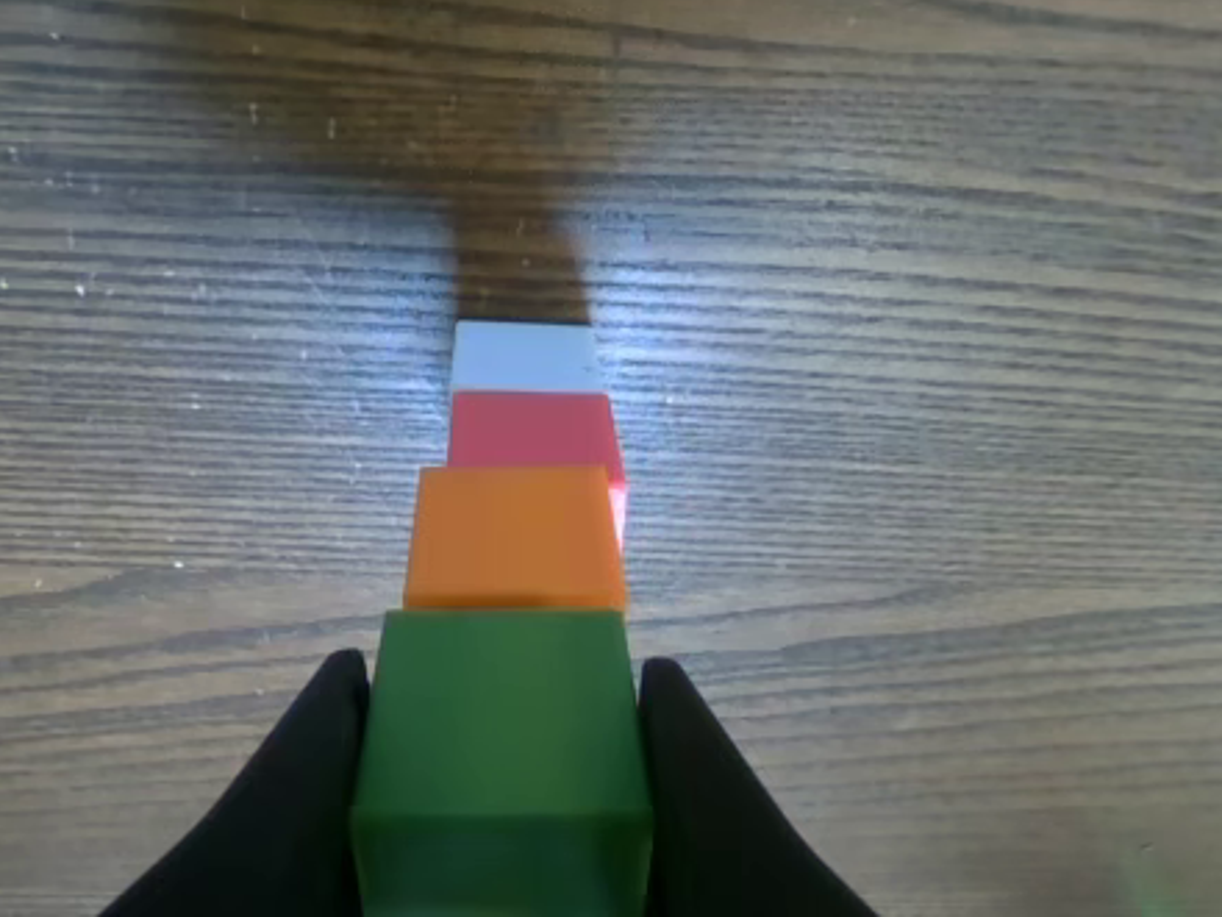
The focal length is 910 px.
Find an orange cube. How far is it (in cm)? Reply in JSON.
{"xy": [515, 540], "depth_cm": 10.5}
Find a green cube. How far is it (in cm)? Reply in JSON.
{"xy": [504, 787], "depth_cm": 7.6}
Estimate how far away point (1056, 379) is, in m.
0.178
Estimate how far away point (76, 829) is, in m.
0.243
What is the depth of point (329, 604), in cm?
20.4
